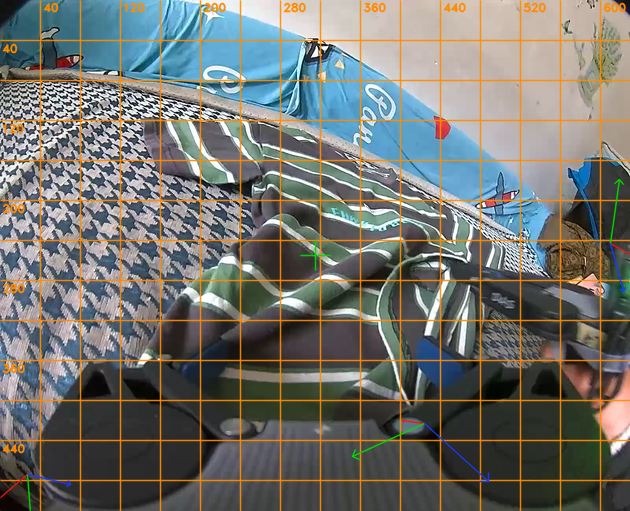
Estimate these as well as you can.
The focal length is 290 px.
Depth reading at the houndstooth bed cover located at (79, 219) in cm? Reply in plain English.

It's roughly 15.9 cm from the lens.

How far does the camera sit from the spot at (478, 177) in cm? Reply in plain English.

Approximately 66.8 cm.

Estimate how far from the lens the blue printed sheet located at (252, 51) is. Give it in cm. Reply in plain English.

Close to 39.2 cm.

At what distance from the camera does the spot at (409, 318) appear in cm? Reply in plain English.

Roughly 24.6 cm.

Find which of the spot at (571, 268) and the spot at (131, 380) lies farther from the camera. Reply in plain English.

That would be the spot at (571, 268).

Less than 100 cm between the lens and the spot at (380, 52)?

yes

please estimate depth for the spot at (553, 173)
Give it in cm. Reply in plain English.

Its depth is about 85.3 cm.

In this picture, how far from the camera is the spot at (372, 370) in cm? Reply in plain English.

18.6 cm.

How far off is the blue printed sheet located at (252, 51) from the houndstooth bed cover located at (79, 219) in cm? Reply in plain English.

Straight line: 41.6 cm.

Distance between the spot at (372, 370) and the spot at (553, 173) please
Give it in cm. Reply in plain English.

About 119.9 cm, straight-line.

